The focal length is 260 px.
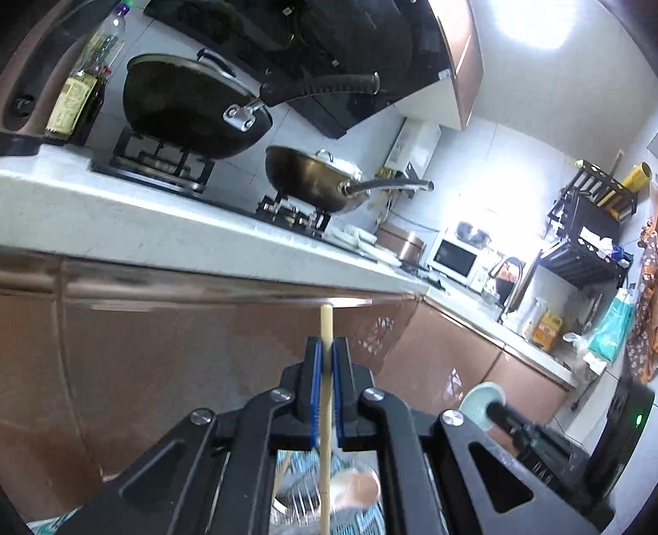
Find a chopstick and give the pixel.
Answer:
(326, 418)

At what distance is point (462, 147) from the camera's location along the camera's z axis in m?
1.55

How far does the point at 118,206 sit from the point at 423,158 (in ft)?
5.56

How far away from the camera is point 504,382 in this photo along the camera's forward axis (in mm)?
843

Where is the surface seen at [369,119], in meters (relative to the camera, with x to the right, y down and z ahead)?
(0.206, -0.763, 1.161)

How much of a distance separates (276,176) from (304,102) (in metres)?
0.37

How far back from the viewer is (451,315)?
1014mm

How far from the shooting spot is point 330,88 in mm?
269

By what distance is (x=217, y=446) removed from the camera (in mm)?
59

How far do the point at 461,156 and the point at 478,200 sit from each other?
356mm

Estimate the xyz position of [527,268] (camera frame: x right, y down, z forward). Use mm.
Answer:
(1248, -8, 1266)

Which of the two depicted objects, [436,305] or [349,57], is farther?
[436,305]

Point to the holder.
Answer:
(301, 504)

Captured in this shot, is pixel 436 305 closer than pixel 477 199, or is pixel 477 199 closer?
pixel 436 305

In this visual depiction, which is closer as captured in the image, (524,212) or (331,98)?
(331,98)

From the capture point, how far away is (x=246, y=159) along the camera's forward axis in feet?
2.56

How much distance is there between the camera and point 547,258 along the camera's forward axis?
109.3cm

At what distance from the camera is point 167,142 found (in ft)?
1.06

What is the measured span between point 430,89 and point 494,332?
1123 mm
